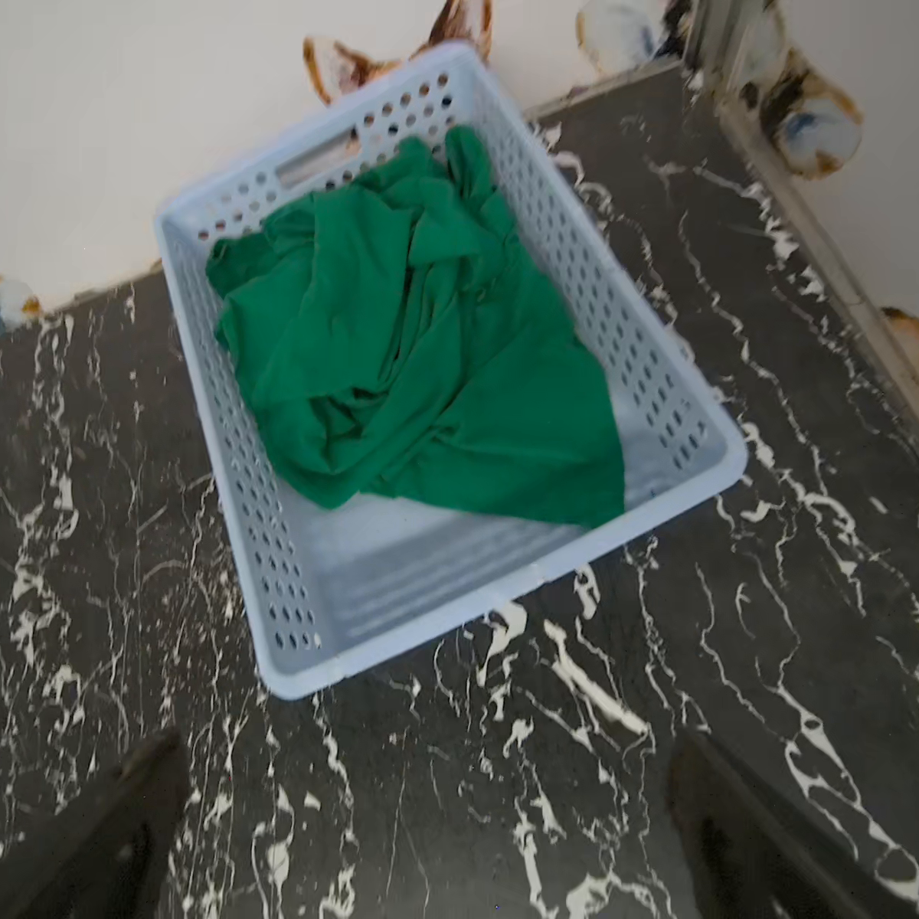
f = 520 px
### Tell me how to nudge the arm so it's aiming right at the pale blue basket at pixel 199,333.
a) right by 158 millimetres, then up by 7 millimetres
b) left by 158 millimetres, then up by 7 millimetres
b) left by 158 millimetres, then up by 7 millimetres

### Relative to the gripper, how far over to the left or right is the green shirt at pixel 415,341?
Left by 12 millimetres

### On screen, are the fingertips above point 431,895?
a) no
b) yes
b) yes

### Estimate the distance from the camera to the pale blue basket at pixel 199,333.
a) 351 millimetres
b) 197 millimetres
a) 351 millimetres

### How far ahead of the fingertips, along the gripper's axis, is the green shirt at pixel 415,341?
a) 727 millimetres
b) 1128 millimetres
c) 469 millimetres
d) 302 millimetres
d) 302 millimetres

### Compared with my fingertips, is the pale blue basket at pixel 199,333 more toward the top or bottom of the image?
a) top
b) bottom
a) top

